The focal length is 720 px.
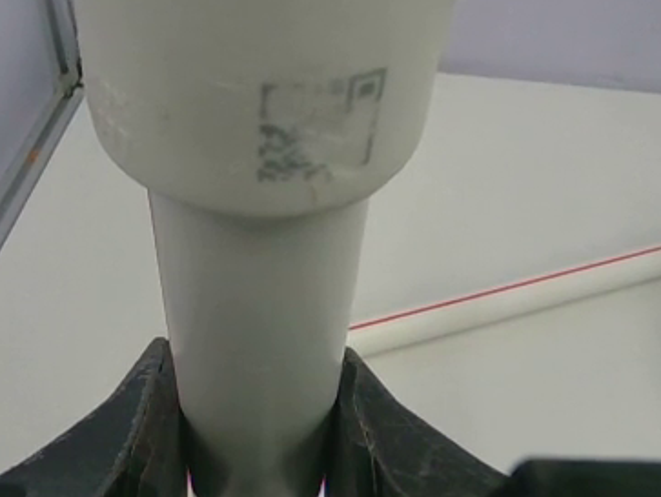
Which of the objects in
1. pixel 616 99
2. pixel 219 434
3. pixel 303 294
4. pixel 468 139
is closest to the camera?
pixel 303 294

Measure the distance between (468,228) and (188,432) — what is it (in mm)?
468

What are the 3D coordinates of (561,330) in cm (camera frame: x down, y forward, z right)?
(5.6, 50.0, 15.7)

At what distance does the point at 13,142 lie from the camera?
621 millimetres

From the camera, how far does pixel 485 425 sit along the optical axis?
44.5cm

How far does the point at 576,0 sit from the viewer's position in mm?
650

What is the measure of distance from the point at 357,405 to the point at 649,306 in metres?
0.471

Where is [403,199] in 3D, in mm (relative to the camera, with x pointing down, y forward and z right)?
(-39, 583, 57)

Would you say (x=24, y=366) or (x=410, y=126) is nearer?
(x=410, y=126)

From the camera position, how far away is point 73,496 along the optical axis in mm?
70

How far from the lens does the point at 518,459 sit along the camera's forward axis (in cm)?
43.1

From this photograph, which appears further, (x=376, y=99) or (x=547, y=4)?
(x=547, y=4)

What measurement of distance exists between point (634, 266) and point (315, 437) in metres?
0.463

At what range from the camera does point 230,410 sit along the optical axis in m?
0.105

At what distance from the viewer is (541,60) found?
2.287ft

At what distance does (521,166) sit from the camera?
2.032 ft

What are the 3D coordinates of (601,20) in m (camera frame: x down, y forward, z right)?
(-0.203, 0.664, 0.241)

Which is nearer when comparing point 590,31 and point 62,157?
point 62,157

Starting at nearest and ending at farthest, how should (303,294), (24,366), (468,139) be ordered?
(303,294) < (24,366) < (468,139)

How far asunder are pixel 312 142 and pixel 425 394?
408 mm

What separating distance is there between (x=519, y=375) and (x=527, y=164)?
21.8cm

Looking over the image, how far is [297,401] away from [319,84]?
0.185 feet

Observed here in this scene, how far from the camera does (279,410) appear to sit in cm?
10.5
